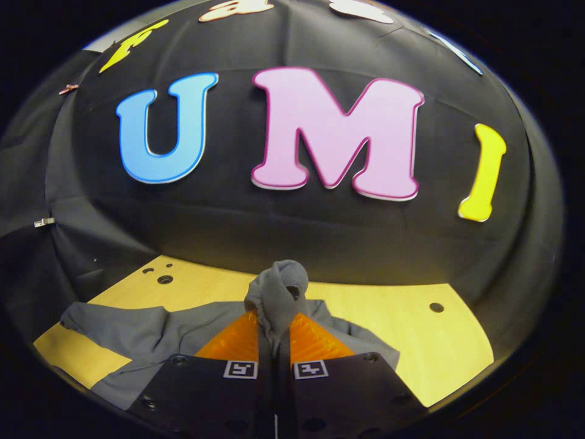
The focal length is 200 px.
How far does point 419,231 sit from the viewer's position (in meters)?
0.433

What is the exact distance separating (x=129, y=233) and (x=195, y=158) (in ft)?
1.470

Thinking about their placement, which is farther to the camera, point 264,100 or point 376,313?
point 376,313

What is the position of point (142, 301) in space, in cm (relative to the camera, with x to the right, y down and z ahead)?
(-40.1, 25.5, 37.3)

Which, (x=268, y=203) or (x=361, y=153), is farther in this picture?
(x=268, y=203)

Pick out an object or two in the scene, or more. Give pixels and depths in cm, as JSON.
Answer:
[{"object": "grey garment", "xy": [145, 332], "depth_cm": 26.6}]

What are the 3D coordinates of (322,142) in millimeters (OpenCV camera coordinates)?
(62, -171, 356)

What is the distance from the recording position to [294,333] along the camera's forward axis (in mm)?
98

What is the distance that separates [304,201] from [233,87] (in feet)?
1.069

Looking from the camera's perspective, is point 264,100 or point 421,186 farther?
point 421,186

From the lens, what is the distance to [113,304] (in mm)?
320

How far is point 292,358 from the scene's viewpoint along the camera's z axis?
0.070m

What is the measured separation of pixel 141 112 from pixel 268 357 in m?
0.563

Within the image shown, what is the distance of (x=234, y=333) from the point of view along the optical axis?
92mm

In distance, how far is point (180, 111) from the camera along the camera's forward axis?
1.046ft

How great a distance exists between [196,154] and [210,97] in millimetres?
153

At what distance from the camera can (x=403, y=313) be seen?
42.8 centimetres

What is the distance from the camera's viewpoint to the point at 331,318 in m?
0.419
